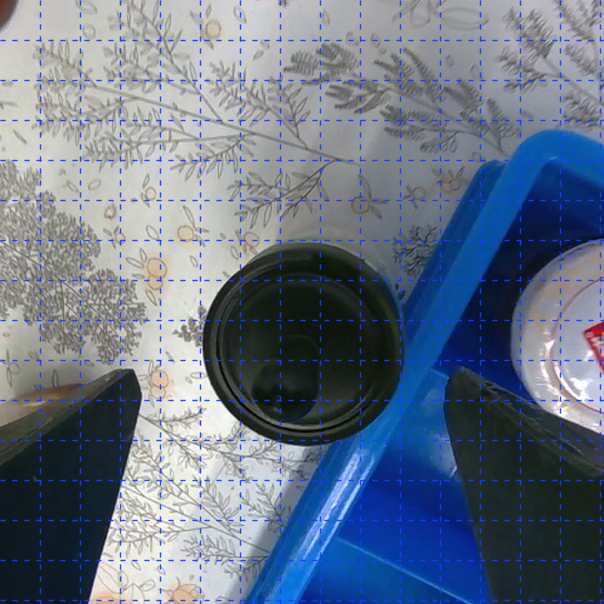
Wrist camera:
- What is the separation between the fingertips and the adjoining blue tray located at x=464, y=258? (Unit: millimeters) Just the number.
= 71
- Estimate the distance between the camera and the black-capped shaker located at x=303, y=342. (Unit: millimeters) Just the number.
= 158
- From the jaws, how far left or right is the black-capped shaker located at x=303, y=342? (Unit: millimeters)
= 4 to the right
